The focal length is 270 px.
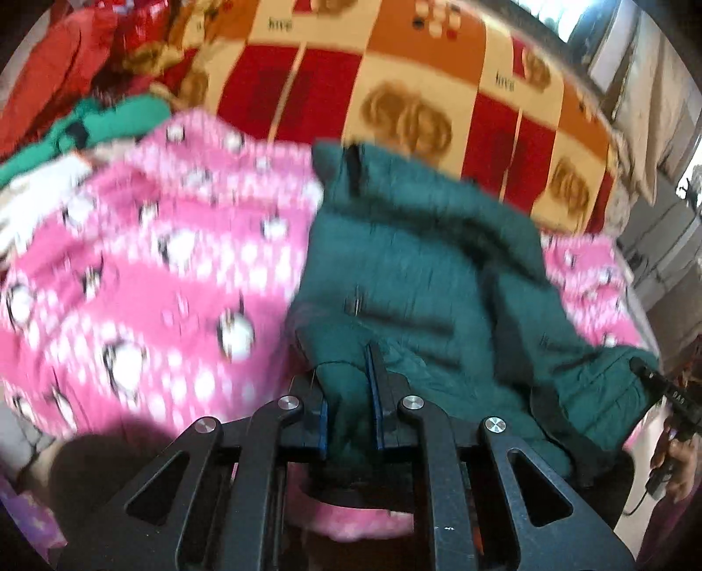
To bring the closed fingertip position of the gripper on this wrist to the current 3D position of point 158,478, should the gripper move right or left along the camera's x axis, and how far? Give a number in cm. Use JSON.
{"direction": "left", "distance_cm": 4.7}

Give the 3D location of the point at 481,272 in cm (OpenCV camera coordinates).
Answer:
(17.9, -2.1, 33.0)

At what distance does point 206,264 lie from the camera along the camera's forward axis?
0.248 metres

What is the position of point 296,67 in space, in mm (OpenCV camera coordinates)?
(-106, -457, 418)

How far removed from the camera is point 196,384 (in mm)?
184

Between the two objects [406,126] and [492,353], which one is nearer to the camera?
[492,353]

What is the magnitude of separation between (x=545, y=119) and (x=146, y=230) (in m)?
0.849

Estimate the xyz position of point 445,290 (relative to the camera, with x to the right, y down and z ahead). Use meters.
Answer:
(0.107, 0.002, 0.284)

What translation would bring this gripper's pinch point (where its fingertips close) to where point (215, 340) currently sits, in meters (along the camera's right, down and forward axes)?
(-0.113, 0.009, 0.078)

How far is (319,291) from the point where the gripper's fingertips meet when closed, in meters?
0.112

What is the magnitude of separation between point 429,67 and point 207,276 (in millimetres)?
576

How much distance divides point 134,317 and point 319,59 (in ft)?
1.857

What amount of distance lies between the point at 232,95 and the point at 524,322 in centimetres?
65.4

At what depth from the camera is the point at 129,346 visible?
179mm

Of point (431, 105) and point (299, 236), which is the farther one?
point (431, 105)

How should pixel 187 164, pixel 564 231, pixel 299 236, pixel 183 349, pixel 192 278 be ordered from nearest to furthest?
pixel 183 349 → pixel 192 278 → pixel 299 236 → pixel 187 164 → pixel 564 231

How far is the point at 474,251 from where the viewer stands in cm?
35.8

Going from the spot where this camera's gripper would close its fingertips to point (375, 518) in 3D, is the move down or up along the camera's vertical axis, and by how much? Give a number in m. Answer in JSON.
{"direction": "down", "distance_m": 0.138}

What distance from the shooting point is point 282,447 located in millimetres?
65

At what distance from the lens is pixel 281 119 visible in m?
0.451

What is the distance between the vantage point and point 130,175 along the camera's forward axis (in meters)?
0.259

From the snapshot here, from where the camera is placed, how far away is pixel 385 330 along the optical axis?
234 mm

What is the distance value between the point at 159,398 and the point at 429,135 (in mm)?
605

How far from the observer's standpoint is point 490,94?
434 mm

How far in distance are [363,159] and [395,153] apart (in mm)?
76

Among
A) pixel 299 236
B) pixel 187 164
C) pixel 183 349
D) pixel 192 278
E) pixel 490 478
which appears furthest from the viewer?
pixel 187 164

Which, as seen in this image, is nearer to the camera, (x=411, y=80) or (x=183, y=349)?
(x=183, y=349)
